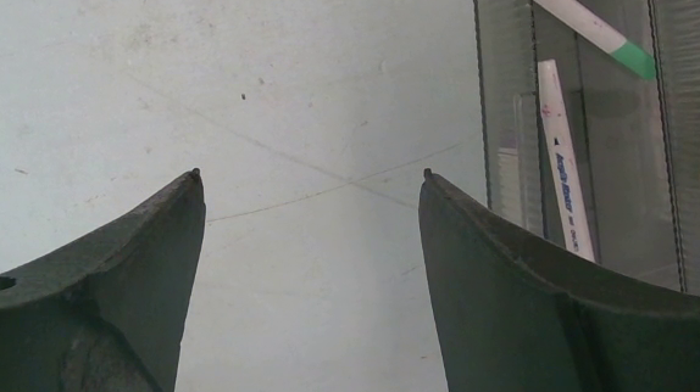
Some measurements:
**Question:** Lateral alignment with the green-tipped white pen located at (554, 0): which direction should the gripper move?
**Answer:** right

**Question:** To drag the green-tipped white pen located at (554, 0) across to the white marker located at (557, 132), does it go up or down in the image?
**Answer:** down

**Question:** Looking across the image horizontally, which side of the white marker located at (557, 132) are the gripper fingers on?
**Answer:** left

